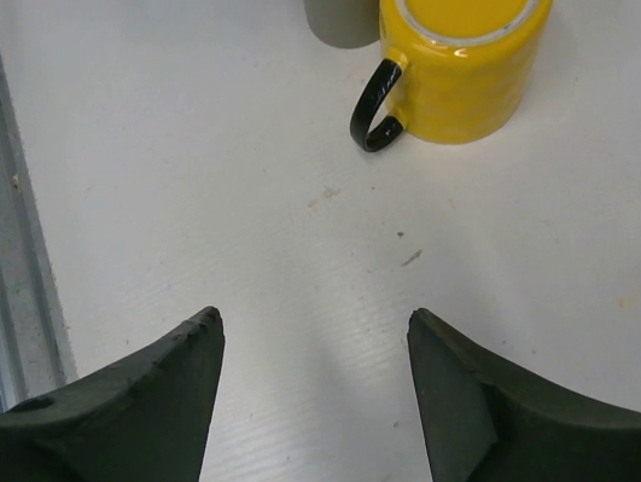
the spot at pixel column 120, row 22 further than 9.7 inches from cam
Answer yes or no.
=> Yes.
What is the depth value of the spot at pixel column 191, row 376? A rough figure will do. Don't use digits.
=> Four inches.
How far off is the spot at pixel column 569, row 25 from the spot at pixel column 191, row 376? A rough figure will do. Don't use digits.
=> Thirteen inches.
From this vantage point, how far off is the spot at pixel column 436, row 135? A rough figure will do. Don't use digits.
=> Eleven inches.
